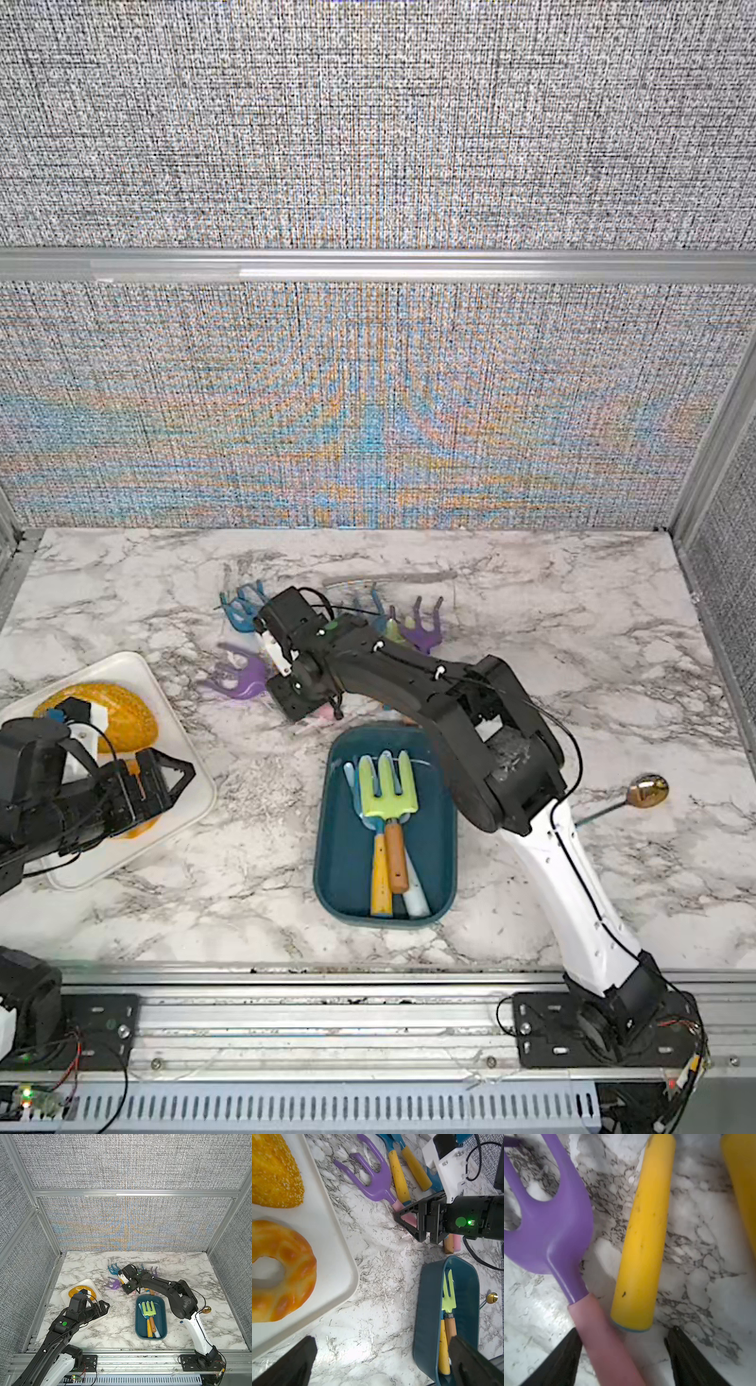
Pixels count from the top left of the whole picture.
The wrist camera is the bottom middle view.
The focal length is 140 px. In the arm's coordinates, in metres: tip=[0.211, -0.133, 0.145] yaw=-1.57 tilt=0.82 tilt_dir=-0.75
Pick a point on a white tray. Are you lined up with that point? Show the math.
White tray: pixel (316, 1221)
Going straight down, the gripper lands at: (326, 1308)
Error right in the picture ≈ -0.017 m
Error up in the picture ≈ 0.116 m
Picture right, in the arm's axes = (cos(yaw), sin(yaw)) = (cos(-1.57), sin(-1.57)) = (0.001, -1.000)
Picture up, in the arm's axes = (-sin(yaw), cos(yaw)) = (1.000, 0.001)
Move = error right × picture right + error up × picture up = -0.017 × (0.001, -1.000) + 0.116 × (1.000, 0.001) = (0.116, 0.017) m
New position = tip + move = (0.211, -0.133) + (0.116, 0.017) = (0.327, -0.116) m
Distance to move = √(0.116² + 0.017²) = 0.117 m
Lined up (within 0.02 m)? 0.117 ≥ 0.02, so no
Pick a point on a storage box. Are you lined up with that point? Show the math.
Storage box: pixel (427, 1308)
Going straight down, the gripper lands at: (326, 1308)
Error right in the picture ≈ 0.188 m
Error up in the picture ≈ -0.018 m
Picture right, in the arm's axes = (cos(yaw), sin(yaw)) = (cos(-1.57), sin(-1.57)) = (0.001, -1.000)
Picture up, in the arm's axes = (-sin(yaw), cos(yaw)) = (1.000, 0.001)
Move = error right × picture right + error up × picture up = 0.188 × (0.001, -1.000) + (-0.018) × (1.000, 0.001) = (-0.018, -0.188) m
New position = tip + move = (0.211, -0.133) + (-0.018, -0.188) = (0.193, -0.321) m
Distance to move = √((-0.018)² + (-0.188)²) = 0.189 m
Lined up (within 0.02 m)? 0.189 ≥ 0.02, so no
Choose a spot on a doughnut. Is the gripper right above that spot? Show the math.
Doughnut: pixel (252, 1271)
Going straight down, the gripper lands at: (326, 1308)
Error right in the picture ≈ -0.081 m
Error up in the picture ≈ 0.048 m
Picture right, in the arm's axes = (cos(yaw), sin(yaw)) = (cos(-1.57), sin(-1.57)) = (0.001, -1.000)
Picture up, in the arm's axes = (-sin(yaw), cos(yaw)) = (1.000, 0.001)
Move = error right × picture right + error up × picture up = -0.081 × (0.001, -1.000) + 0.048 × (1.000, 0.001) = (0.048, 0.081) m
New position = tip + move = (0.211, -0.133) + (0.048, 0.081) = (0.259, -0.052) m
Distance to move = √(0.048² + 0.081²) = 0.094 m
Lined up (within 0.02 m)? 0.094 ≥ 0.02, so no
